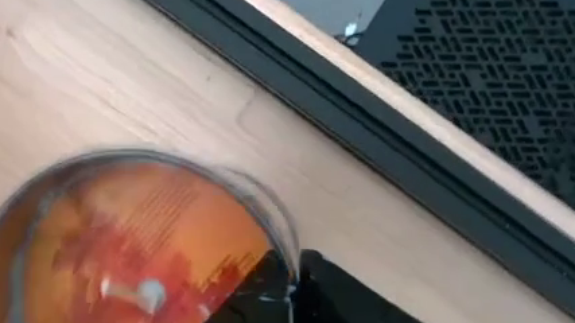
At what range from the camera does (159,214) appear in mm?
110

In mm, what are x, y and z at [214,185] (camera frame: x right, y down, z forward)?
(-19, 6, 111)

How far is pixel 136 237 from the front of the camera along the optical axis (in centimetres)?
11.0

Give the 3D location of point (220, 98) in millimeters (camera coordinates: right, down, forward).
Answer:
(-27, -24, 172)

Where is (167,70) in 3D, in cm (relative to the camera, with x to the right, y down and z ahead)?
(-4.8, -3.6, 17.3)

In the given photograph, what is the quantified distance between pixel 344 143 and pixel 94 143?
0.099m

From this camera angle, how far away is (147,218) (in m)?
0.110

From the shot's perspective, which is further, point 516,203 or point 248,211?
point 516,203

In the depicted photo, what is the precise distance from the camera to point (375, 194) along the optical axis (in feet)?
0.561

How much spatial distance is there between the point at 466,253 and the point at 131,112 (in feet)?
0.465

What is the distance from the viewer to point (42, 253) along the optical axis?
0.362 feet

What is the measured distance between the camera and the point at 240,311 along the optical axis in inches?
2.77

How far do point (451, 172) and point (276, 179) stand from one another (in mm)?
63

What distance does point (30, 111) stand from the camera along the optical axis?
17.3cm

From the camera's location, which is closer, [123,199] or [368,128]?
[123,199]

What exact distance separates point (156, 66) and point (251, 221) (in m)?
0.092

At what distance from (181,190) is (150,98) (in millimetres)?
75

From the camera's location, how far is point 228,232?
0.110m

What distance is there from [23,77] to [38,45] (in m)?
0.015

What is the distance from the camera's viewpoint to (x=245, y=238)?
11.0 cm

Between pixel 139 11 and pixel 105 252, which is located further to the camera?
pixel 139 11
